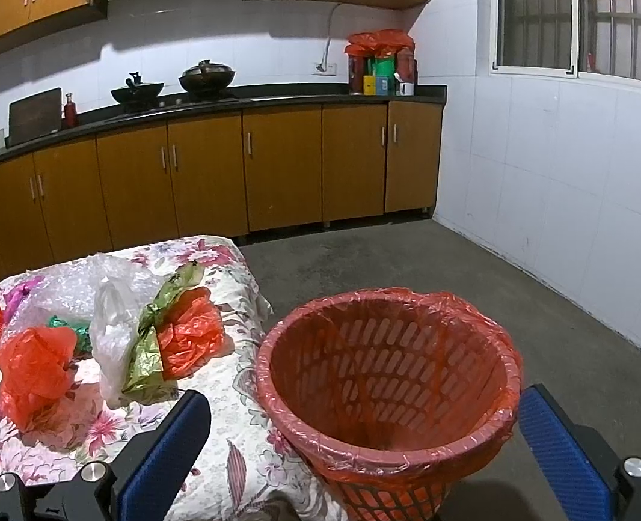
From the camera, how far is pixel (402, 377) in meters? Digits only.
0.52
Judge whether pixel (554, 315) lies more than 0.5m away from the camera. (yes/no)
Yes
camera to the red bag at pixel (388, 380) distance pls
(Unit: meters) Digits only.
0.53
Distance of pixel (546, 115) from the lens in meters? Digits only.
1.32
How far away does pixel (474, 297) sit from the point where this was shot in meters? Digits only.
1.43
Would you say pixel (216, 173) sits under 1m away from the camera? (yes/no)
No
